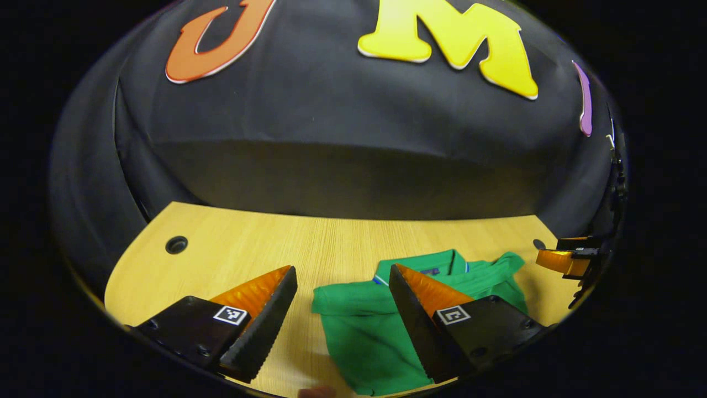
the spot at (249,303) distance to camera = 0.080 m.
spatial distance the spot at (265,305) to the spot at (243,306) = 0.014 m.
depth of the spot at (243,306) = 0.074 m.
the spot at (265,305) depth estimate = 0.082 m.
